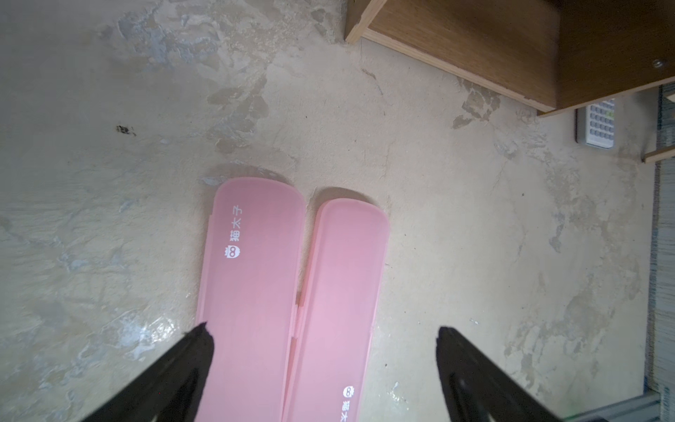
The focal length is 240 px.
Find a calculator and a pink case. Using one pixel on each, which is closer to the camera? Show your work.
Calculator: pixel (594, 116), depth ≈ 36.6 cm
Pink case: pixel (256, 222), depth ≈ 18.8 cm
Depths: 18.8 < 36.6
Closer: pink case
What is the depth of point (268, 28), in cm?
21.2
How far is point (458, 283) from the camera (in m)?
0.285
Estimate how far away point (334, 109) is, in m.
0.233
